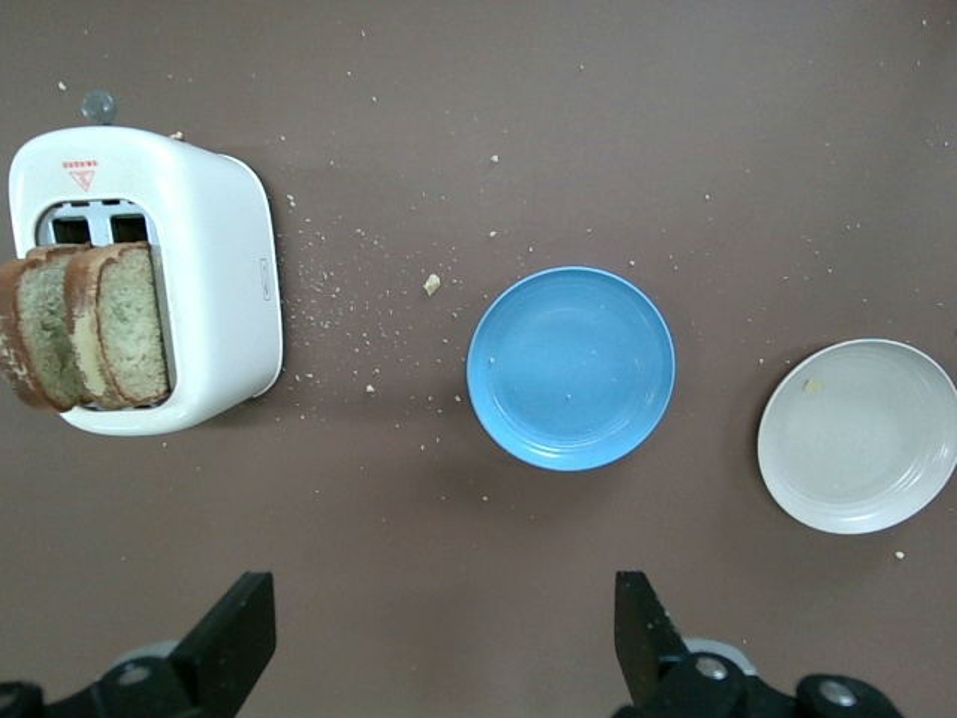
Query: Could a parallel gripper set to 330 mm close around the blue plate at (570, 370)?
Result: yes
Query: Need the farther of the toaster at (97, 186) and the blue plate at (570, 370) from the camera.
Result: the blue plate
